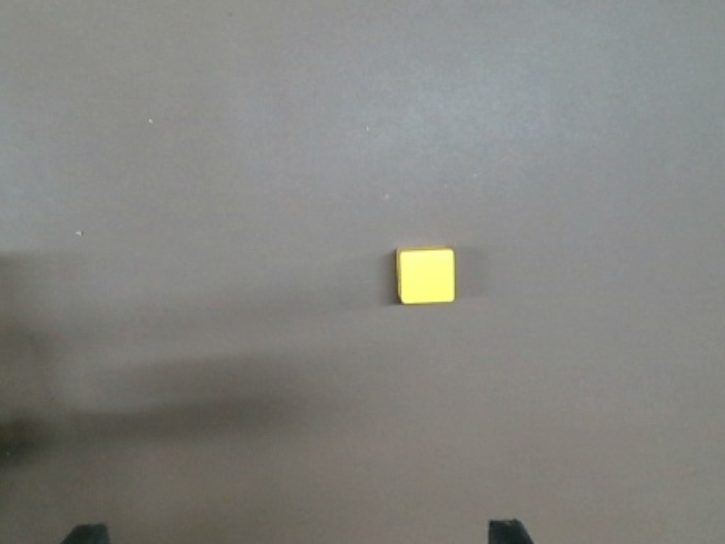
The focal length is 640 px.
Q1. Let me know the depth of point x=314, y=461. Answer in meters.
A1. 0.680 m

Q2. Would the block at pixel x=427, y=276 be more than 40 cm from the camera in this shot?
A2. yes

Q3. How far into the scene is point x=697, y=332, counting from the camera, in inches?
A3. 26.2 in

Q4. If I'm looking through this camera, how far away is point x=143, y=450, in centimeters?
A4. 67.7 cm

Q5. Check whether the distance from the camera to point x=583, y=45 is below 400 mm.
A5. no

